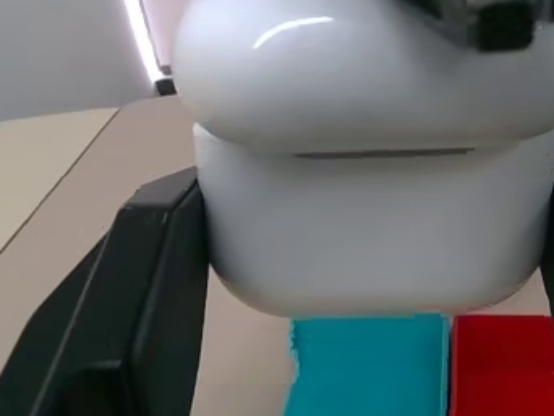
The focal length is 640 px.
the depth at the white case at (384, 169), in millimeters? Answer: roughly 83mm
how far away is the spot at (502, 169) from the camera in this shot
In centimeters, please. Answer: roughly 8.2cm
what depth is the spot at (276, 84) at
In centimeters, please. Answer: roughly 6.9cm
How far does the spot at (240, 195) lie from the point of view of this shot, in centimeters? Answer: roughly 8.6cm
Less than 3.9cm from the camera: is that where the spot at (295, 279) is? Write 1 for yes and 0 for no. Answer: 0
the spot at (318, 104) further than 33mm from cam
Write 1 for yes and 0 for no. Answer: 1
